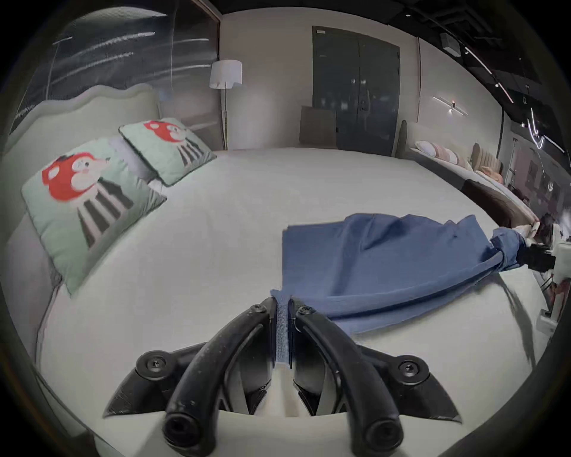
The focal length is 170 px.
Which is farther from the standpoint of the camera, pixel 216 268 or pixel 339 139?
pixel 339 139

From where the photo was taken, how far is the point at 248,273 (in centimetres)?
24.7

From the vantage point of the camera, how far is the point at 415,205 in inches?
17.02

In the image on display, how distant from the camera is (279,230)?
0.331 m

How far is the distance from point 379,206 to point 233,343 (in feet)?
1.519

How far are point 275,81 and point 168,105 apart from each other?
1569mm

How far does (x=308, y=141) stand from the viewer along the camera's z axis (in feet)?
5.213

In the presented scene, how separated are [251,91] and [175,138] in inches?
78.32

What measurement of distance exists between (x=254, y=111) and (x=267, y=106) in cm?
21.0

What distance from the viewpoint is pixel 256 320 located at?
7.8 centimetres

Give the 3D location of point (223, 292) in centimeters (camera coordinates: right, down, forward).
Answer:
(-8.8, 9.0, 21.8)

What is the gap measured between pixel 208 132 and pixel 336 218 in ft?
7.218

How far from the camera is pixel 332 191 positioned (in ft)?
1.572

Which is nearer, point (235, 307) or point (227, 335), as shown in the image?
point (227, 335)

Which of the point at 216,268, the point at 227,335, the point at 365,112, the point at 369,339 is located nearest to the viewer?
the point at 227,335

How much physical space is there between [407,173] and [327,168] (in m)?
0.480

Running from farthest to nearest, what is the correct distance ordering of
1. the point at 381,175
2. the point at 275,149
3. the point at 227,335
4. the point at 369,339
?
the point at 275,149 > the point at 381,175 > the point at 369,339 > the point at 227,335

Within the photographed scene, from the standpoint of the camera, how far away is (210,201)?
437mm

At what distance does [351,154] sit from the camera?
3.150ft

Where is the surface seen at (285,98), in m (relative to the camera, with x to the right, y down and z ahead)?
(-0.001, -1.859, 1.974)

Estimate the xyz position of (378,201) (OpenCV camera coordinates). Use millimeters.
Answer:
(266, -75, 436)

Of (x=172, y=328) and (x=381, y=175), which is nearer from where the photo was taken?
(x=172, y=328)

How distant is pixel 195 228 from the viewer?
0.340m
